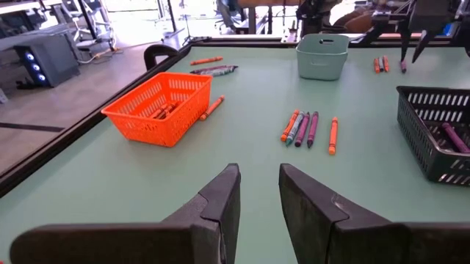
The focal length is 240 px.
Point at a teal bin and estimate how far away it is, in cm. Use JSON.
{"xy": [317, 47], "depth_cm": 57.9}
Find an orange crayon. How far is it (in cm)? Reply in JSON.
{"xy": [296, 112], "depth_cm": 38.3}
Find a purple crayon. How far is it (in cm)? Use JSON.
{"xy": [459, 143], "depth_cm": 31.7}
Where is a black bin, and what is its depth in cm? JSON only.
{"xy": [431, 105], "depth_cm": 35.9}
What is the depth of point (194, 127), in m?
0.385
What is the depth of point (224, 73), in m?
0.564
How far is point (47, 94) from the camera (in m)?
2.130
